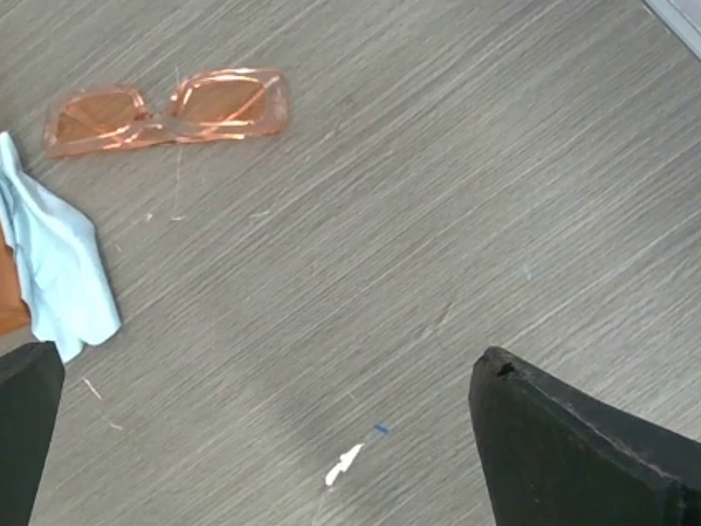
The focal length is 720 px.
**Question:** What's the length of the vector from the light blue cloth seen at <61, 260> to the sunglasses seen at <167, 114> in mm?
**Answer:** The vector from the light blue cloth seen at <61, 260> to the sunglasses seen at <167, 114> has a length of 105 mm.

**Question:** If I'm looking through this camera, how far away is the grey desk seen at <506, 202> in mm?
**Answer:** The camera depth at the grey desk seen at <506, 202> is 401 mm.

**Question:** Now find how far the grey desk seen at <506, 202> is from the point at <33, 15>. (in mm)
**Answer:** A string stretched from the point at <33, 15> to the grey desk seen at <506, 202> would measure 314 mm.

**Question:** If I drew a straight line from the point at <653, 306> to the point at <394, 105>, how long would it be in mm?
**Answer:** Measured in 3D, the distance from the point at <653, 306> to the point at <394, 105> is 175 mm.

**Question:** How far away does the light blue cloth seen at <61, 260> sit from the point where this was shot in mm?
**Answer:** Relative to the camera, the light blue cloth seen at <61, 260> sits at a depth of 400 mm.

